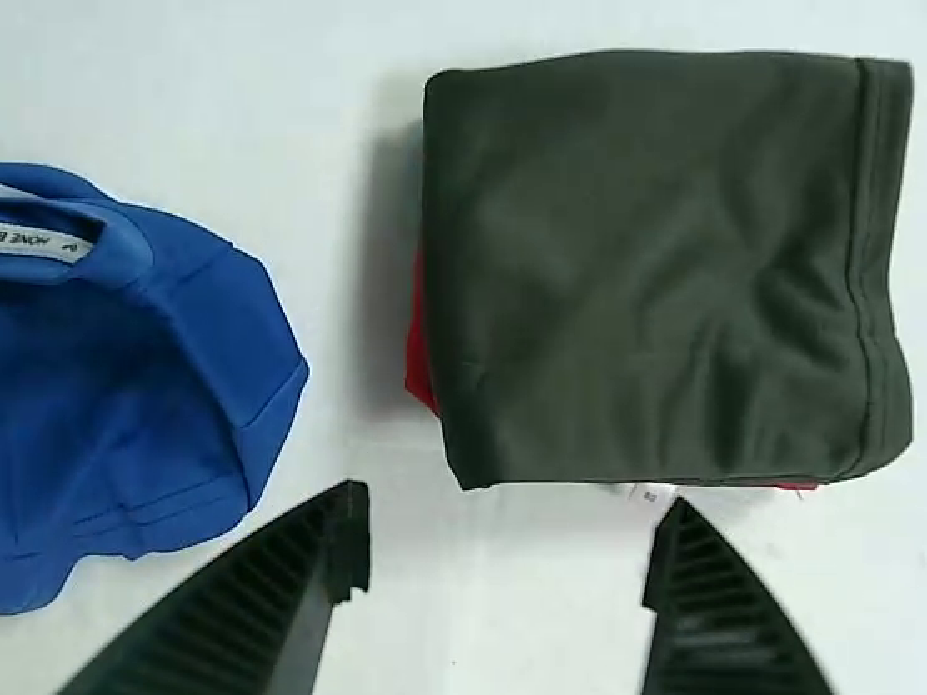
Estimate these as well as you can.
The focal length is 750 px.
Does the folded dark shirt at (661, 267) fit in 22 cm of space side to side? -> Yes.
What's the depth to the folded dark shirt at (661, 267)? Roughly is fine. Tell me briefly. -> Depth: 26 cm.
